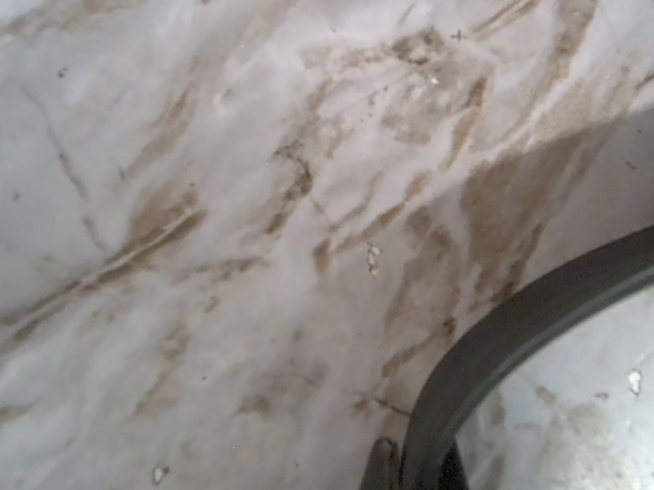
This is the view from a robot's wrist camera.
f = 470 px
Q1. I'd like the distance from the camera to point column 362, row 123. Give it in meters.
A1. The depth is 0.101 meters.

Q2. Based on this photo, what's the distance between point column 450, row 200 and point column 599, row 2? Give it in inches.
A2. It comes to 2.1 inches.

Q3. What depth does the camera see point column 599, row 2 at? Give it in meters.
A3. The camera is 0.090 meters from point column 599, row 2.

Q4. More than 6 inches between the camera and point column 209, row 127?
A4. No

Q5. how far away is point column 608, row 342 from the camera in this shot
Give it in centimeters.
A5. I'd say 9.0 centimeters.

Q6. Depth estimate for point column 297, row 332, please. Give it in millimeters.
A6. Depth: 104 millimeters.

